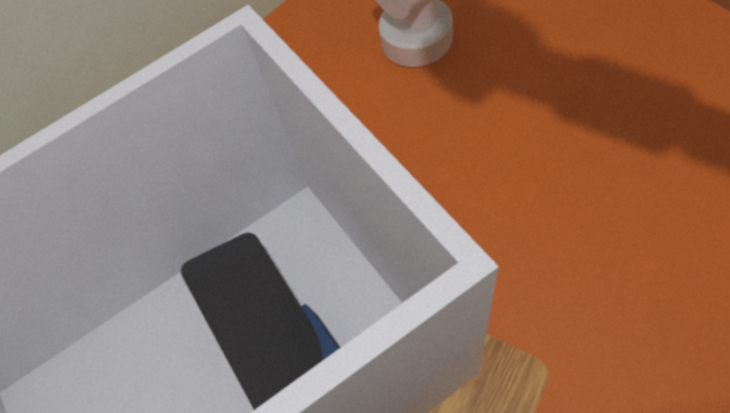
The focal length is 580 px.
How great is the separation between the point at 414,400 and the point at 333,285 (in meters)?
0.157

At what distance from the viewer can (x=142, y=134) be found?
1.364 feet

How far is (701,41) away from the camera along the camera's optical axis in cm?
61.8

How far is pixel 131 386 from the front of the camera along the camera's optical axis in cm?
50.7

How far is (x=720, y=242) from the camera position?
0.510 meters

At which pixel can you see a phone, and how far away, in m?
(253, 317), 0.469 m

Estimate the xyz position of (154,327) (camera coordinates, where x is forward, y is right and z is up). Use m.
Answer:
(0.533, -0.200, -0.115)

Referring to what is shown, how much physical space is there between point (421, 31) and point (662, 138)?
261 millimetres

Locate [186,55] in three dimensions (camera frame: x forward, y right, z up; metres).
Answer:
(0.395, -0.123, 0.104)

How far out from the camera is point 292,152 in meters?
0.535

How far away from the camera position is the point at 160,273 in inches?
21.31

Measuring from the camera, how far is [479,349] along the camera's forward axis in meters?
0.407

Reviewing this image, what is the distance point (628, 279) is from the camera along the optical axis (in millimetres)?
504

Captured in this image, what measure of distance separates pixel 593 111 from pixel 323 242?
0.301 metres

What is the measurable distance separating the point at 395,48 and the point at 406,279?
0.304 metres
